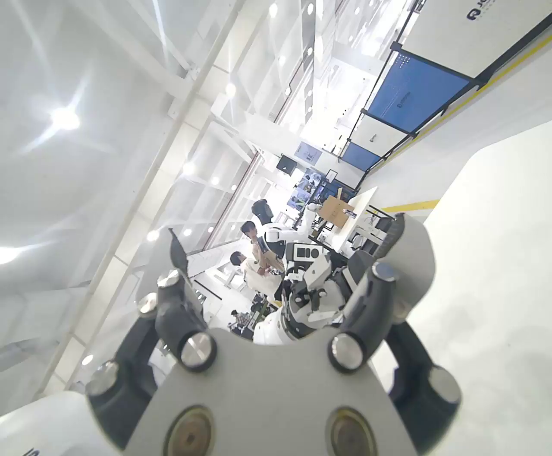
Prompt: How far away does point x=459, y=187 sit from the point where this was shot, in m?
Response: Roughly 0.493 m.

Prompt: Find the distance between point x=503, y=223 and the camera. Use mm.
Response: Roughly 332 mm.

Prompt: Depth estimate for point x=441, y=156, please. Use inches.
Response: Roughly 79.7 in.

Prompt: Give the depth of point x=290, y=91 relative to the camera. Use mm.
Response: Roughly 6037 mm.

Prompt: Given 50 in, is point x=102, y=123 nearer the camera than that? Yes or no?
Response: No.

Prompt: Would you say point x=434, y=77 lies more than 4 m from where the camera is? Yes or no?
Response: No.

